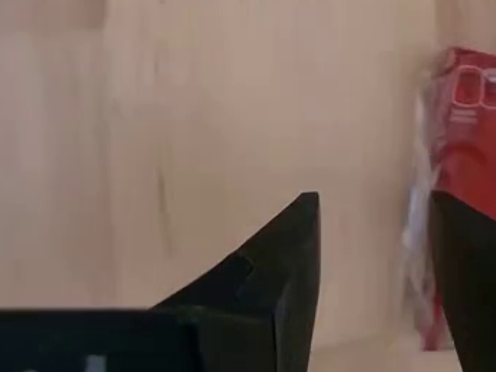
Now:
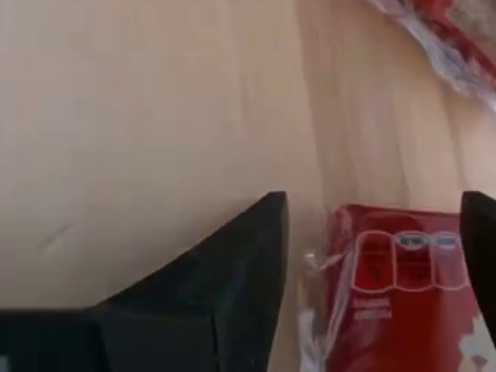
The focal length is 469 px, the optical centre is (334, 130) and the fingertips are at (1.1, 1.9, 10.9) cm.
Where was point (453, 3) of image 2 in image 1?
out of view
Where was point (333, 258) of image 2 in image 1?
[440, 79]
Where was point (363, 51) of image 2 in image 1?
out of view
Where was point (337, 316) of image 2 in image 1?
[440, 116]
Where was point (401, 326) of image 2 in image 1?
[482, 130]
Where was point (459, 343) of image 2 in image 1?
out of view
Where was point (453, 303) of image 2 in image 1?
out of view
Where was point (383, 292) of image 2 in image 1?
[472, 107]
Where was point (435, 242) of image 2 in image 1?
out of view
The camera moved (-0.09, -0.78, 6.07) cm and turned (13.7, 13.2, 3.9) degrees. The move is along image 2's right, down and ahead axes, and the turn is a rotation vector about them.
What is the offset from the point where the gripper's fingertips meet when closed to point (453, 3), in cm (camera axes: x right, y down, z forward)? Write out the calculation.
Match in image 1: out of view, so can't triangulate
Depth ≈ 14.2 cm
Right of the camera = (x − centre x) × depth ÷ focal length = (453 − 334) × 14.2 ÷ 469 = 3.6 cm
Down from the camera = (y − centre y) × depth ÷ focal length = (3 − 130) × 14.2 ÷ 469 = -3.8 cm
From the fingertips = (right, down, depth) − fingertips = (3.6, -3.8, 14.2) − (1.1, 1.9, 10.9) = (2.5, -5.7, 3.3) cm
Between the fingers? no
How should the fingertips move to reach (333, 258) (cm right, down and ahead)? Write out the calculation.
Match in image 1: (440, 79)
Lens distortion: small
Without the rotation = (440, 79) rotated by (-13.7, -13.2, -3.9) degrees = (330, 189)
Parallax in y = 189 − 258 = -69 px
Pixels from centre = 189 − 130 = 59 px
Depth = (focal length × move down − pixels from centre × move ahead) ÷ parallax = (469 × (-0.78) − 59 × 6.07) ÷ (-69) = (-365.82 − 358.13) ÷ (-69) = -723.95 ÷ (-69) = 10.5 cm
Right of the camera = (x − centre x) × depth ÷ focal length = (333 − 334) × 10.5 ÷ 469 = 0.0 cm
Down from the camera = (y − centre y) × depth ÷ focal length = (258 − 130) × 10.5 ÷ 469 = 2.9 cm
From the fingertips = (right, down, depth) − fingertips = (0.0, 2.9, 10.5) − (1.1, 1.9, 10.9) = (-1.1, 1.0, -0.4) cm
Between the fingers? yes
